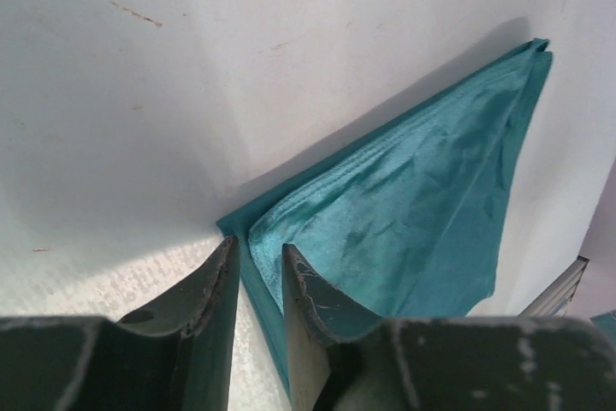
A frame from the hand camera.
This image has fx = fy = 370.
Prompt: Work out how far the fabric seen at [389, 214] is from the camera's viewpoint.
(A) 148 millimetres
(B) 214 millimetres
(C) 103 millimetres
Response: B

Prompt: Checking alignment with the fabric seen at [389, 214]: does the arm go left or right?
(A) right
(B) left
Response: A

